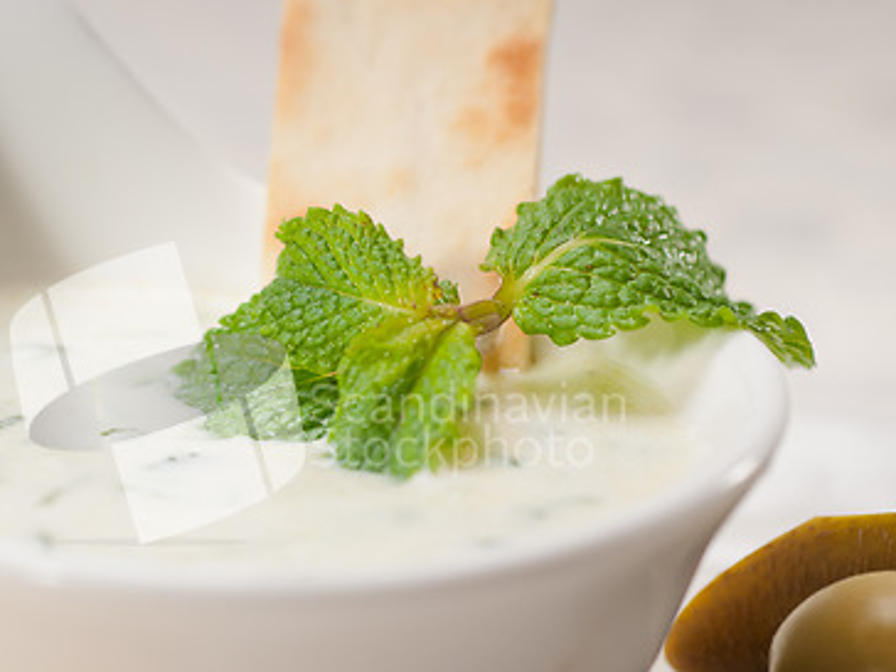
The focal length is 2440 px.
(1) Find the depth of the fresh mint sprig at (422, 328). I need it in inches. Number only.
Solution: 9.1
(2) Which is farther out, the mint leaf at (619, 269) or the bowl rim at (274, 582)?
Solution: mint leaf
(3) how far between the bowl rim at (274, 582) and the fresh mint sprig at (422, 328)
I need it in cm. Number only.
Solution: 5.4
